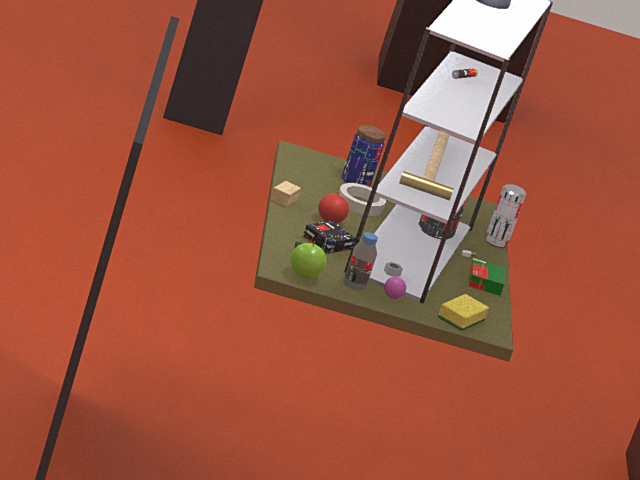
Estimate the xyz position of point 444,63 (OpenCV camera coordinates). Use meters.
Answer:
(0.264, -0.374, 5.407)

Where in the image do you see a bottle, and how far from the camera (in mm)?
(361,263), 5141 mm

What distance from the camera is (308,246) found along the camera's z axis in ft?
16.821

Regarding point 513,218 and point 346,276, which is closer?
point 346,276

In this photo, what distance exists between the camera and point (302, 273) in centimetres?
512.4

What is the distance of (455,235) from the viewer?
554.4cm

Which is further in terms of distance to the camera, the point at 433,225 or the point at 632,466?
the point at 632,466

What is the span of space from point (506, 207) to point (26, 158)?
2046mm

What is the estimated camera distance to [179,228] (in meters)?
7.046

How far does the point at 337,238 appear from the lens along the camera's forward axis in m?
5.296

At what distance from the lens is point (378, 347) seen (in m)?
6.750

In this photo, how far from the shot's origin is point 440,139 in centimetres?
544.6

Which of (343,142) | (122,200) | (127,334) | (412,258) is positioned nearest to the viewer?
(122,200)

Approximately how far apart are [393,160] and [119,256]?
1.427 meters

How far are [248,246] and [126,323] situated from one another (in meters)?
0.714

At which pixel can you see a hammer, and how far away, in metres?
[430, 172], 5.262 metres

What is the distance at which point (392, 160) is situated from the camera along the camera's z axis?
312.90 inches

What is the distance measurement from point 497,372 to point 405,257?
1527 millimetres

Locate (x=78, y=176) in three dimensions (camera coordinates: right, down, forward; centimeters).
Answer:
(-67.7, -17.8, 715.5)
